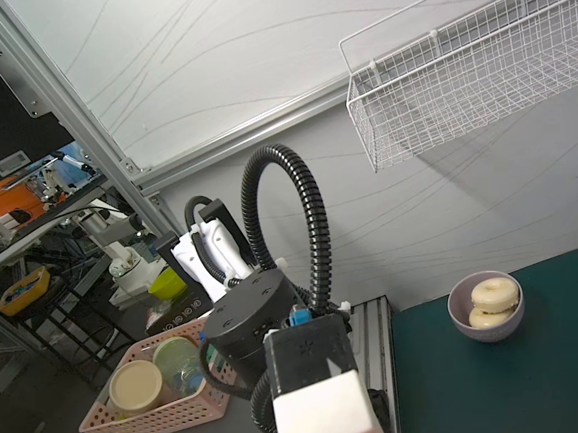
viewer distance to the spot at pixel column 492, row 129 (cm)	57.0
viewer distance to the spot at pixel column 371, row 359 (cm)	62.9
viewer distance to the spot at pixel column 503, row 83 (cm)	52.9
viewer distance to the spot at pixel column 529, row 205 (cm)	60.8
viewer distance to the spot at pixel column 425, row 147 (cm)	59.5
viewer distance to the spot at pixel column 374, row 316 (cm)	71.3
